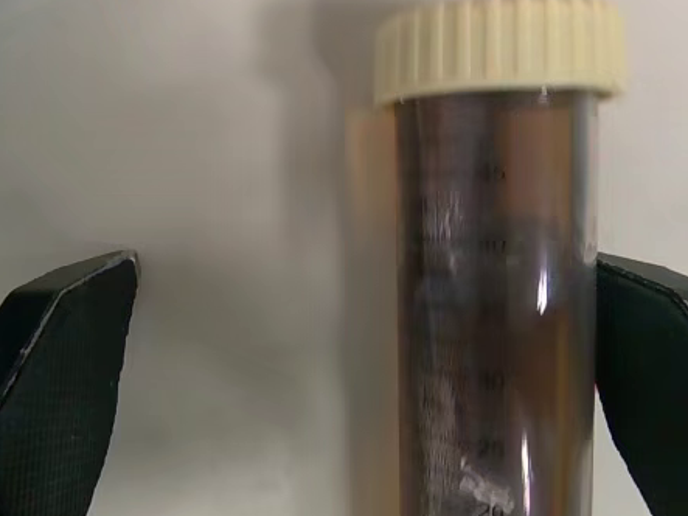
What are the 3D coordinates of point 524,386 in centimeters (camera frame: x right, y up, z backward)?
(2.2, -1.6, -8.0)

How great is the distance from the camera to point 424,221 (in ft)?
0.28

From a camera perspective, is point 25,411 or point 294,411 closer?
point 25,411

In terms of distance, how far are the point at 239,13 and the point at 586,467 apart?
88mm

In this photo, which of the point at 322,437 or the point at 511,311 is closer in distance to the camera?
the point at 511,311

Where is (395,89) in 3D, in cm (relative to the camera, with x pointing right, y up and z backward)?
(0.7, 2.3, -8.3)

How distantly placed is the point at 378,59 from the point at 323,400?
0.06m

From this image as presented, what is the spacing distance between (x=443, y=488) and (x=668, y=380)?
31 millimetres

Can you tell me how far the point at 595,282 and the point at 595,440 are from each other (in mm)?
38

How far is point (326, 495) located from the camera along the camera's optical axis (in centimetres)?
11.1

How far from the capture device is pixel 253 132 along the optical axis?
0.341ft

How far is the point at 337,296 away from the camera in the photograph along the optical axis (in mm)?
107

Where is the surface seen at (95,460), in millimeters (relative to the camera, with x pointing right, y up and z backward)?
(-33, -27, -82)

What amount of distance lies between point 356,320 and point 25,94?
0.226 ft

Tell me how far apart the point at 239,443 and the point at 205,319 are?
0.073 feet

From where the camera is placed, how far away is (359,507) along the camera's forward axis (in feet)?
0.37

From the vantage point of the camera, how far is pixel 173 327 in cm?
10.5

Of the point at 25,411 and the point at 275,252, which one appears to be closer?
the point at 25,411

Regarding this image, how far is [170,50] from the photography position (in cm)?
10.2

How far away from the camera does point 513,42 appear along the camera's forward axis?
0.08m

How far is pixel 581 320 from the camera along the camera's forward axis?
83 mm
